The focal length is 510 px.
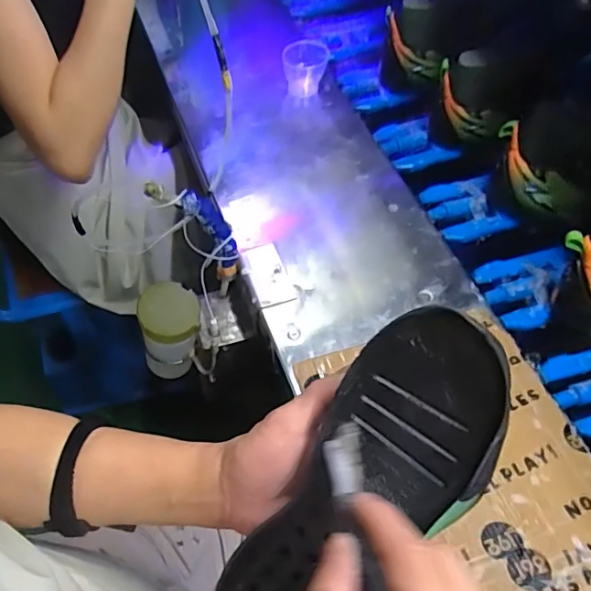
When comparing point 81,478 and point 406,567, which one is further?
point 81,478

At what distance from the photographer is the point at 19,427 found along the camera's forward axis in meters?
0.350

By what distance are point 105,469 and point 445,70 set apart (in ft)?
2.223

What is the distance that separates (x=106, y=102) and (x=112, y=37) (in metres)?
0.068

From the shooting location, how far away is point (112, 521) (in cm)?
34.6

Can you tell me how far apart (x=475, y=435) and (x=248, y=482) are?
0.456ft

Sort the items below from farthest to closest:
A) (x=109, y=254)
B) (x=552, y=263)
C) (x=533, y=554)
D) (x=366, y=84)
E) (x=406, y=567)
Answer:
1. (x=366, y=84)
2. (x=109, y=254)
3. (x=552, y=263)
4. (x=533, y=554)
5. (x=406, y=567)

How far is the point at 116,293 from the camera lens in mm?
875

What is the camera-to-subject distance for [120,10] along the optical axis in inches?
23.81

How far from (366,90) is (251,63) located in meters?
0.222

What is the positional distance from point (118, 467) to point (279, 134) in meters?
0.574

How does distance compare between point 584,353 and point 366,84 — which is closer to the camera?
point 584,353

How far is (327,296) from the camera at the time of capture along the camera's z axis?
0.622m

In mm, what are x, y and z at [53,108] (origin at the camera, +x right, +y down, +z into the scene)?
(-275, -204, 576)

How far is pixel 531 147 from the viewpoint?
2.350 ft

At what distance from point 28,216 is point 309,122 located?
452 millimetres

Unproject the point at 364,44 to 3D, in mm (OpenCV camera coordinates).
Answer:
(98, -411, 1009)

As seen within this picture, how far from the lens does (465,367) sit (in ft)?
1.006

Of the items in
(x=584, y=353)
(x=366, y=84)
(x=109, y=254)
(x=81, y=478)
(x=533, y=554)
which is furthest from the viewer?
(x=366, y=84)

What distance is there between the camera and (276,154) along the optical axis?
0.746 m

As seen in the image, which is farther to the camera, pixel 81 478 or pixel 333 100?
pixel 333 100

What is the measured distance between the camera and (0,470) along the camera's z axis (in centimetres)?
33.1

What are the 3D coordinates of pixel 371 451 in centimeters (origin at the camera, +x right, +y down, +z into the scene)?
(4.5, 10.0, 32.0)
